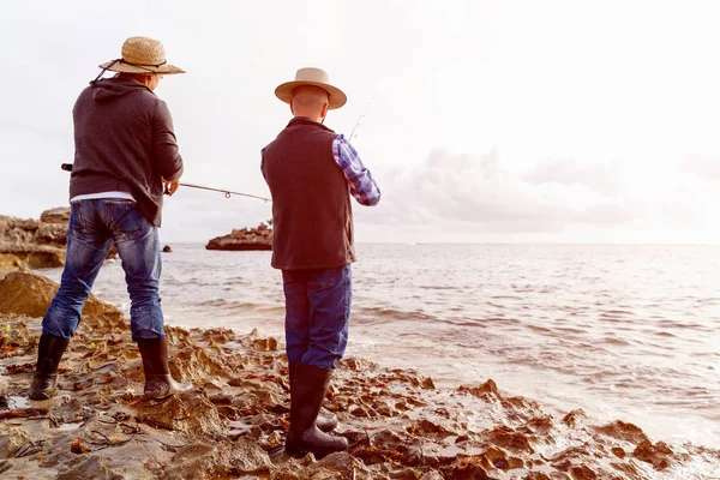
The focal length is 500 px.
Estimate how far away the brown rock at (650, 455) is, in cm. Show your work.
Endpoints: (637, 445), (671, 464)
Real size ≈ 30.3 cm
Size in pixels = √((671 - 637)² + (464 - 445)²) = 39 px
Depth = focal length × real size / size in pixels = 500 × 30.3 / 39 = 388.5 cm
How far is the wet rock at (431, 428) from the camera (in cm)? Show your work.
Endpoints: (409, 427), (456, 434)
Real size ≈ 37.6 cm
Size in pixels = √((456 - 409)² + (434 - 427)²) = 48 px
Depth = focal length × real size / size in pixels = 500 × 37.6 / 48 = 391.7 cm
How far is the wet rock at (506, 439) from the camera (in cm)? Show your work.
Endpoints: (485, 434), (533, 450)
Real size ≈ 39.0 cm
Size in pixels = √((533 - 485)² + (450 - 434)²) = 51 px
Depth = focal length × real size / size in pixels = 500 × 39.0 / 51 = 382.4 cm
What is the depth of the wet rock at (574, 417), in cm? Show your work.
Endpoints: (564, 424), (583, 410)
Real size ≈ 22.2 cm
Size in pixels = √((583 - 564)² + (424 - 410)²) = 24 px
Depth = focal length × real size / size in pixels = 500 × 22.2 / 24 = 462.5 cm
